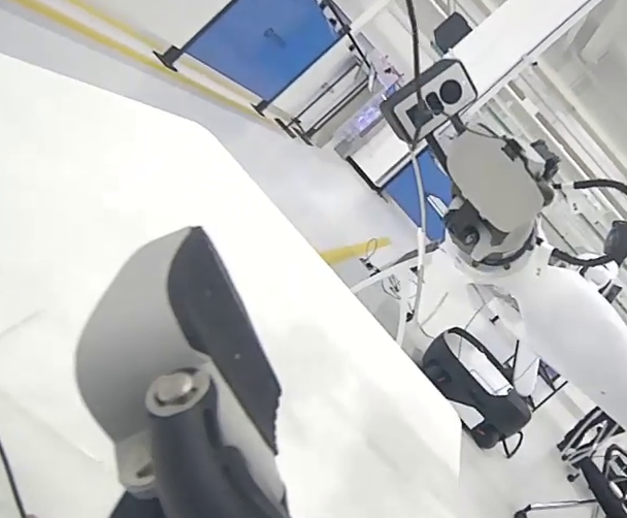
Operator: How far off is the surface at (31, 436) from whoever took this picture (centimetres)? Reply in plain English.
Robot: The distance from the camera to the surface at (31, 436) is 25.8 centimetres.
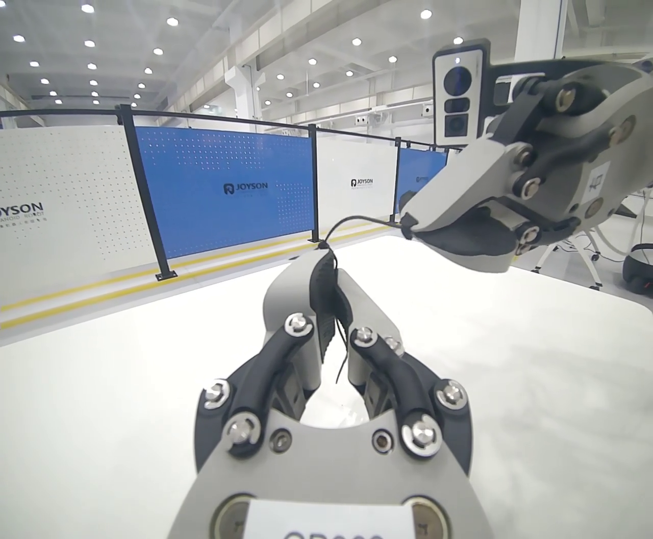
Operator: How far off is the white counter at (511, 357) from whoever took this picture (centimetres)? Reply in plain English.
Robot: The distance from the camera to the white counter at (511, 357) is 28.7 centimetres.
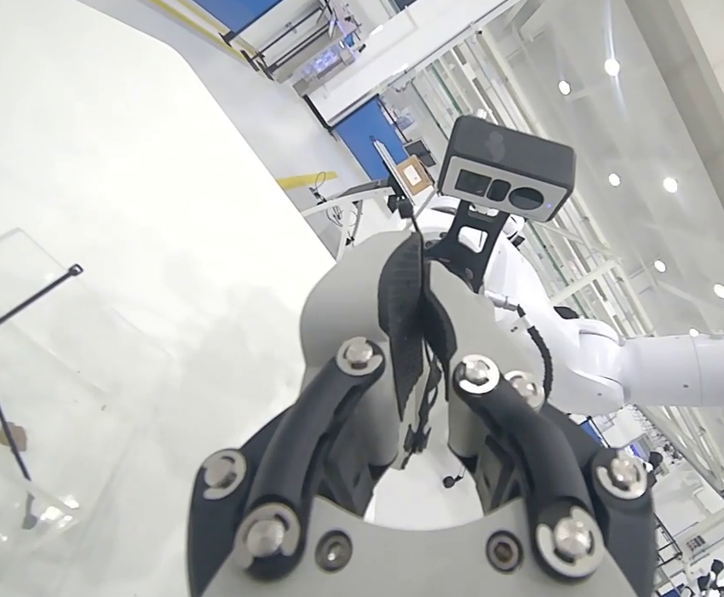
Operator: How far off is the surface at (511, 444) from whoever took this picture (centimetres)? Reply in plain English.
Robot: The distance from the camera to the surface at (511, 444) is 7.4 centimetres.
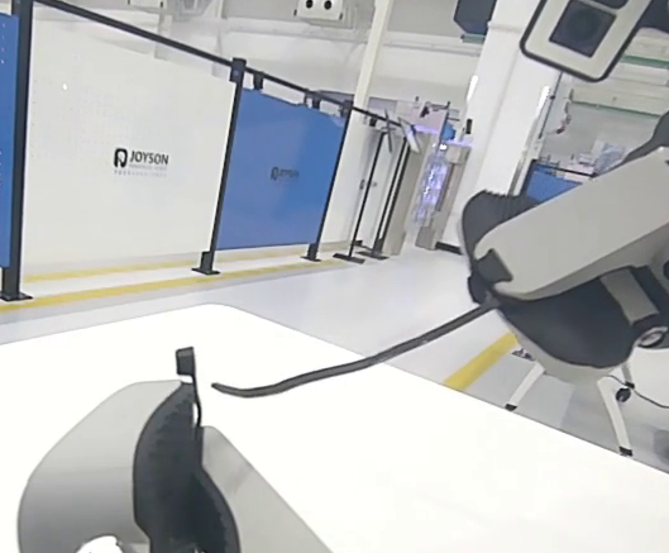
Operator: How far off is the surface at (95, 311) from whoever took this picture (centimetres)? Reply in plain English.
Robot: The distance from the camera to the surface at (95, 311) is 267.5 centimetres.
